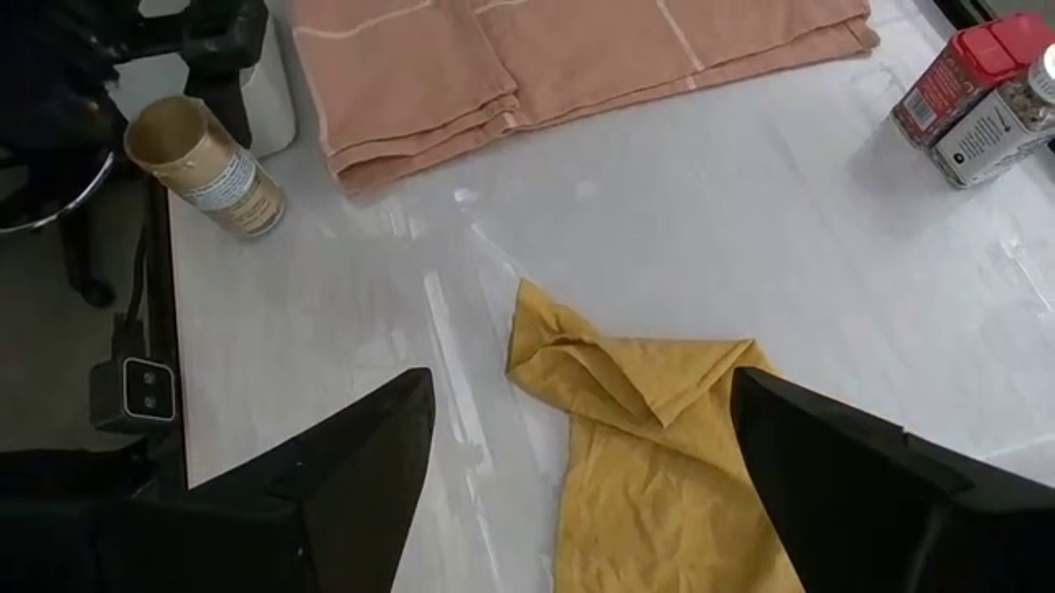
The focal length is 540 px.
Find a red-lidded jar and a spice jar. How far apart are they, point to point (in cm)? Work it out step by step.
Red-lidded jar: pixel (991, 51), depth ≈ 37.3 cm
Spice jar: pixel (1006, 129), depth ≈ 37.0 cm
Offset across the image ≈ 5.6 cm
Depth offset = 37.3 - 37.0 = 0.3 cm
Total distance = √(offset across the image² + depth offset²) = √(5.6² + 0.3²) = 5.6 cm
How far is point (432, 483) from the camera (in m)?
0.377
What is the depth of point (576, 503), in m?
0.360
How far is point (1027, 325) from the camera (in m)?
0.389
